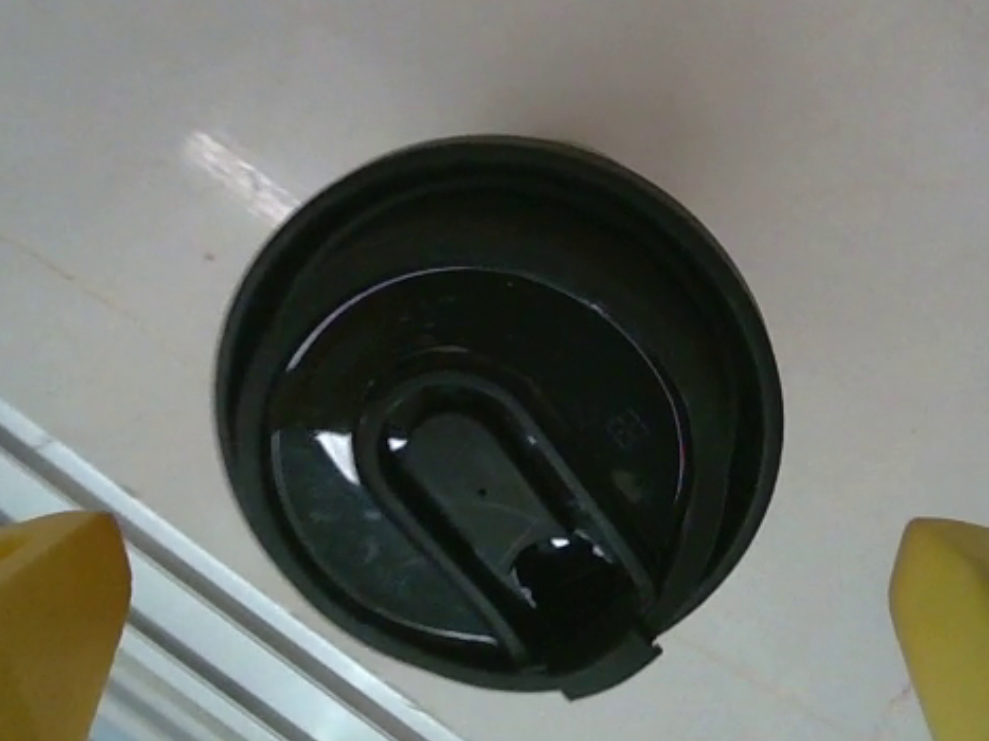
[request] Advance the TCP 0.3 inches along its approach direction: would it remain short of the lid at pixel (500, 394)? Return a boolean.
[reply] True
